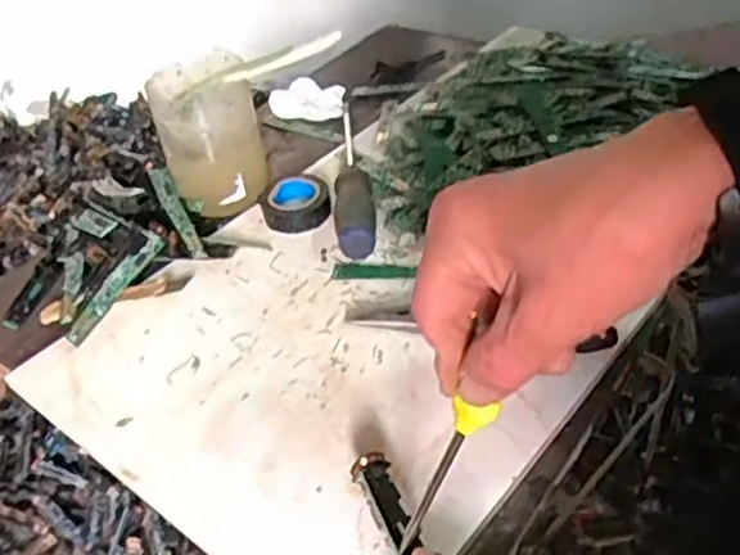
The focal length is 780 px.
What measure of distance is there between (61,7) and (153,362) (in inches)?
41.35

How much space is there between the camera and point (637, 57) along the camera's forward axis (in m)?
0.68

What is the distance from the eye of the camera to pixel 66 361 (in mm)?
491

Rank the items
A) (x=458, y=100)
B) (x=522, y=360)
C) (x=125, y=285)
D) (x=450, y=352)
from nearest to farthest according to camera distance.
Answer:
(x=522, y=360) → (x=450, y=352) → (x=125, y=285) → (x=458, y=100)

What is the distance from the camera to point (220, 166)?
0.58m

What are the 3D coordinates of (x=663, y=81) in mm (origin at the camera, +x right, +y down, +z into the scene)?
(230, -153, 613)

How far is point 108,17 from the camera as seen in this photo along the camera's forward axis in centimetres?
133.7

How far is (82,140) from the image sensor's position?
137.2 cm

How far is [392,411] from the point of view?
44.0 centimetres

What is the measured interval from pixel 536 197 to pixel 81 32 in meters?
1.27

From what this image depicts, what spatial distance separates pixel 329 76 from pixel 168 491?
17.65 inches

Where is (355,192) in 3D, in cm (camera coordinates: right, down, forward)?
(-1.1, -6.1, 56.3)

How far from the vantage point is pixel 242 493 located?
16.11 inches

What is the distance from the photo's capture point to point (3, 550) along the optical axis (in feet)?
2.86

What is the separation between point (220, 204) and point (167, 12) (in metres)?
0.86

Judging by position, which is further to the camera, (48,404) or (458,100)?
(458,100)

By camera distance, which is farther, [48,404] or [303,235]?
[303,235]

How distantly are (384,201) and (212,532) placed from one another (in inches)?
11.10

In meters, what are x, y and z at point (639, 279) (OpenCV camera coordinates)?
(0.088, 0.001, 0.256)

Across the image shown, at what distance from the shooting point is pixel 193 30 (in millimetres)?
1356

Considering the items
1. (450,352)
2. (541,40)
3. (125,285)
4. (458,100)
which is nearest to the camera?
(450,352)

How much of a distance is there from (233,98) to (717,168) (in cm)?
38.9

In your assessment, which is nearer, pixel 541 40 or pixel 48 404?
pixel 48 404
